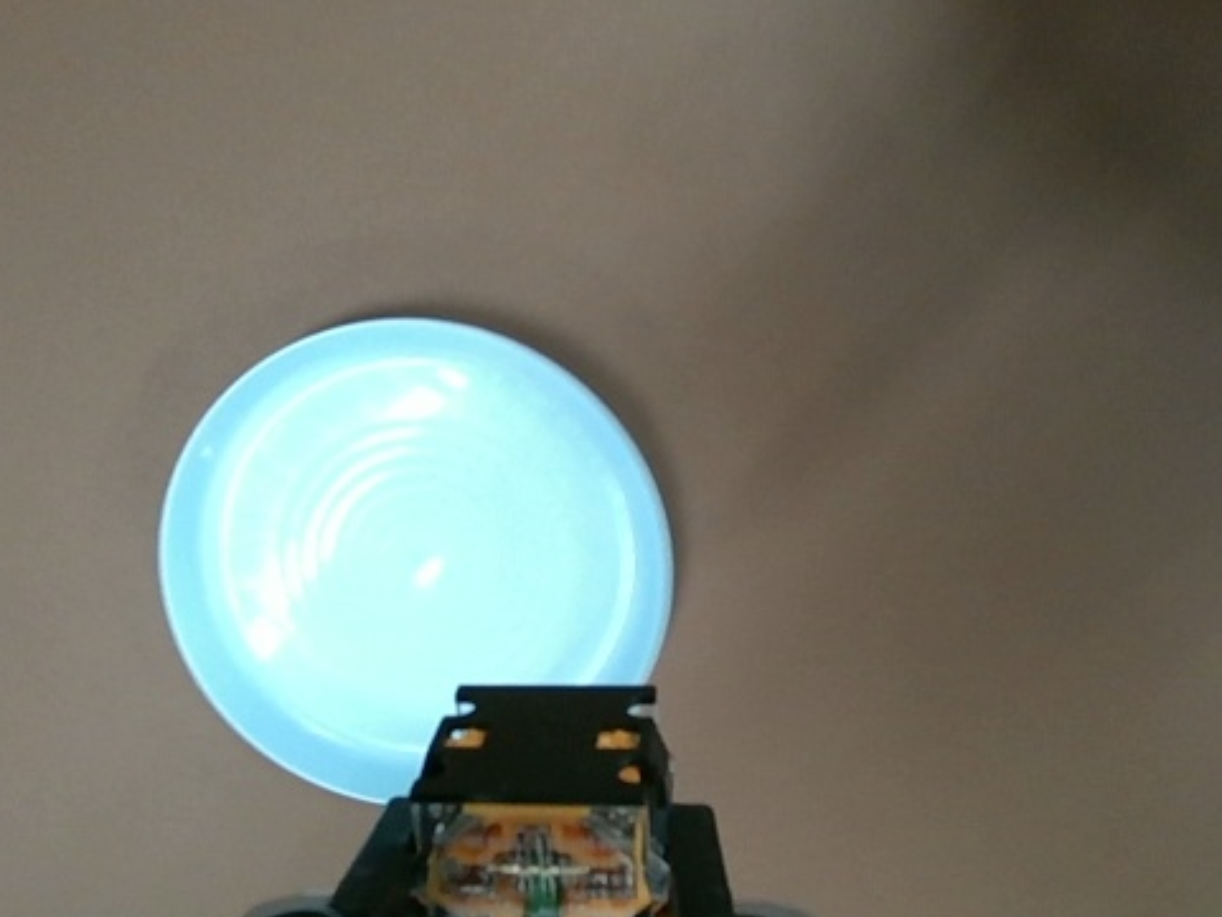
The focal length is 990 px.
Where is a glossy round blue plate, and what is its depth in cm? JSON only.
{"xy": [410, 509], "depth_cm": 36.4}
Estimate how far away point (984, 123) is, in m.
0.34
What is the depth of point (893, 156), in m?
0.34
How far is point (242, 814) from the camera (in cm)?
40.0
